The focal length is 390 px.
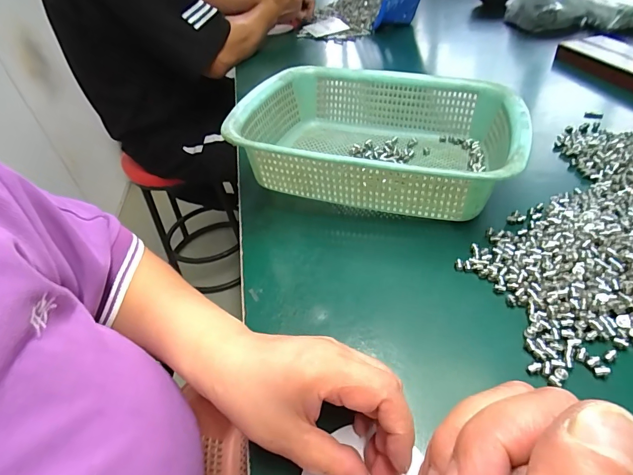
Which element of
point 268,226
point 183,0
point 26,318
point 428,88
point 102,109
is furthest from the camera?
point 102,109

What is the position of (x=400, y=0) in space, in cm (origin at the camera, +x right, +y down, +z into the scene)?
(20.9, -58.2, 94.7)

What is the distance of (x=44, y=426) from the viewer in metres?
0.174

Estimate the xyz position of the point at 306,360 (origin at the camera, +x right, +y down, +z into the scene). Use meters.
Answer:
(-0.005, 0.066, 0.210)

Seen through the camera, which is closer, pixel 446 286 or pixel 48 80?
pixel 446 286

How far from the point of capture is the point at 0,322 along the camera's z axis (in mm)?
172

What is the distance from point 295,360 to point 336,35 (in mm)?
941

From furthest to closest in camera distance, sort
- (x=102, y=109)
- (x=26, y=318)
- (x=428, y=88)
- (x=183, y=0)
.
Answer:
(x=102, y=109)
(x=183, y=0)
(x=428, y=88)
(x=26, y=318)

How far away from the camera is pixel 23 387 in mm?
176

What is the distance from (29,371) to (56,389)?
14mm

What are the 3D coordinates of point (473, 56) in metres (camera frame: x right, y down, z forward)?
(0.397, -0.456, 0.966)

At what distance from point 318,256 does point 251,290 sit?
71 mm

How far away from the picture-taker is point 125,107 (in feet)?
3.035

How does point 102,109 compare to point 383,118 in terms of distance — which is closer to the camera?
point 383,118

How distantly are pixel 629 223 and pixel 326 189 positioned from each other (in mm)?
282

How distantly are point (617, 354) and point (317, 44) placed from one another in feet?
3.009

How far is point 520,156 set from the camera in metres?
0.331

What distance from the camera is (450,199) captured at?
0.357 metres

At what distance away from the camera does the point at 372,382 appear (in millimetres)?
197

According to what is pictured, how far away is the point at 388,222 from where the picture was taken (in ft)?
1.365

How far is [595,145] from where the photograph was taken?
17.84 inches

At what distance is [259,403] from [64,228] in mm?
166
